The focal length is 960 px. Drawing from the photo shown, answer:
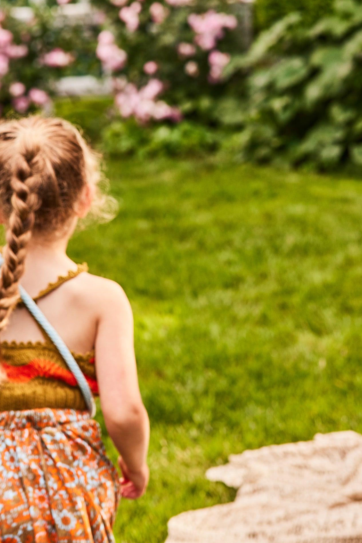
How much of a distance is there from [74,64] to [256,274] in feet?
11.4

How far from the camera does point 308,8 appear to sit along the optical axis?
6.55 m

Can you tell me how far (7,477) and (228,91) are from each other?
18.9 ft

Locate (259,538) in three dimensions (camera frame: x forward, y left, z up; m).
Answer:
(2.44, -0.19, -0.64)

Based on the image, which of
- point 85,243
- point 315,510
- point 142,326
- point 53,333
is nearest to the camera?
point 53,333

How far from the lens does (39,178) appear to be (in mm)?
1560

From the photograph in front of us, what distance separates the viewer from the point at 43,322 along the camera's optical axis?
159 centimetres

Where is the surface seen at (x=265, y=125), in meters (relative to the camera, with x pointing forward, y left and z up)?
(6.38, -0.56, 0.97)

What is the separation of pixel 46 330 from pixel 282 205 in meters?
3.79

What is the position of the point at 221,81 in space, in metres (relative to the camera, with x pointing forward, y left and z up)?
(7.06, -0.30, 1.40)

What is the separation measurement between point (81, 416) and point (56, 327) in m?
0.16

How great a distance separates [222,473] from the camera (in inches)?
107

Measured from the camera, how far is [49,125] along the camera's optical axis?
1.65 m

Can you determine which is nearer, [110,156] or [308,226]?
[308,226]

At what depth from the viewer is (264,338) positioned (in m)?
3.62

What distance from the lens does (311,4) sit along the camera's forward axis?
6.53m

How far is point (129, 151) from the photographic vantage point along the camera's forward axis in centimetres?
671

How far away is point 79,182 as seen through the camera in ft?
5.33

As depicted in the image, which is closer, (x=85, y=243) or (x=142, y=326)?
(x=142, y=326)

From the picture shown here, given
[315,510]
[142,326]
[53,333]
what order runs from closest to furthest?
1. [53,333]
2. [315,510]
3. [142,326]

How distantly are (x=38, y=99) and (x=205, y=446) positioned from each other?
176 inches

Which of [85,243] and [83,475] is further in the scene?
[85,243]

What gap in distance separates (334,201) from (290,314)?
1592 millimetres
